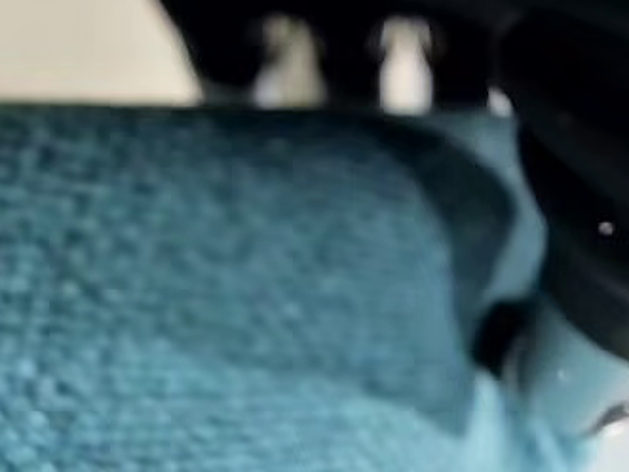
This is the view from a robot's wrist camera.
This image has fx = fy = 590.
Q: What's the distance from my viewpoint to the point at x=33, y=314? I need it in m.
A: 0.070
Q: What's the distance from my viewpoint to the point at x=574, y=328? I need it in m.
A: 0.075
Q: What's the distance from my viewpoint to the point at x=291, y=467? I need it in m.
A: 0.073
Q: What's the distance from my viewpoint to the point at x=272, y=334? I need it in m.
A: 0.078
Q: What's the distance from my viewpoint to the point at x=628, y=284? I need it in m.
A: 0.061
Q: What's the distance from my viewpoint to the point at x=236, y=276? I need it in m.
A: 0.079
